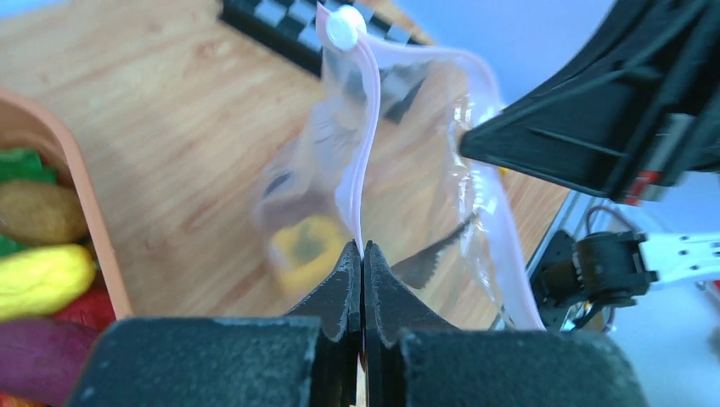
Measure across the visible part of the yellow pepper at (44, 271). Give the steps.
Real size ≈ 4.7 cm
Edge pixels: (41, 247), (50, 314)
Size in the image = √((50 - 41)² + (314 - 247)²) = 68 px
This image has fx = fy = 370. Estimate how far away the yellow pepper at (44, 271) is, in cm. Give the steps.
Distance = focal length · real size / size in the image = 370 · 4.7 / 68 = 25.6 cm
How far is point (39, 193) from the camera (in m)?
0.26
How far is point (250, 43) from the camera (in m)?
0.55
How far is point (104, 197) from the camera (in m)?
0.40
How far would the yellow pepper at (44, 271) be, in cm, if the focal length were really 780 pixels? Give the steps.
Distance = focal length · real size / size in the image = 780 · 4.7 / 68 = 53.9 cm
